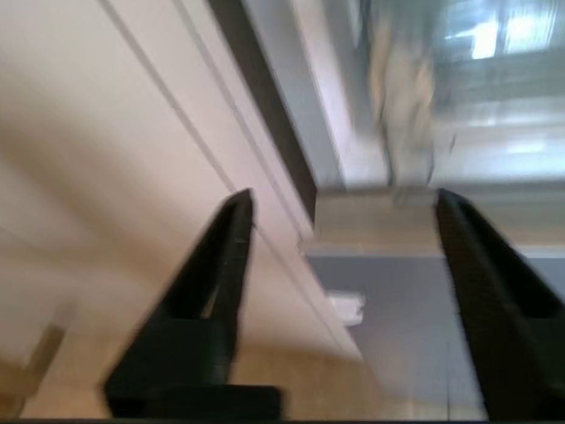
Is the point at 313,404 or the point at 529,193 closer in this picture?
the point at 529,193

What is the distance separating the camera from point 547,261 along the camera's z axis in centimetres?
28.8

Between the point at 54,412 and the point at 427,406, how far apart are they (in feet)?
3.51

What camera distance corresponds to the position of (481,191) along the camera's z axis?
32.6cm

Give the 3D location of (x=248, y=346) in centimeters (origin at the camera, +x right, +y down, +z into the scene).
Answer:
(-8.6, 35.0, 105.0)

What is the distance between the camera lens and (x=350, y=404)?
3.200 feet

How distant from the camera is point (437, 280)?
34.2 centimetres

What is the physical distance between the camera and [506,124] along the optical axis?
0.938 ft

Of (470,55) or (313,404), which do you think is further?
(313,404)

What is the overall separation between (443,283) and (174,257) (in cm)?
40.0

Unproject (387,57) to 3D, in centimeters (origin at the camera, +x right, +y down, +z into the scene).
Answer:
(7.3, -10.7, 26.9)

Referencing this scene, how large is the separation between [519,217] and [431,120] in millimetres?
107

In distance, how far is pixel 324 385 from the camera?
1013 millimetres

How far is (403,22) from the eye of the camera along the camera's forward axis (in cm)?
24.9

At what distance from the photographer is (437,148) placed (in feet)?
1.02

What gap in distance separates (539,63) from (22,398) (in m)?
1.55
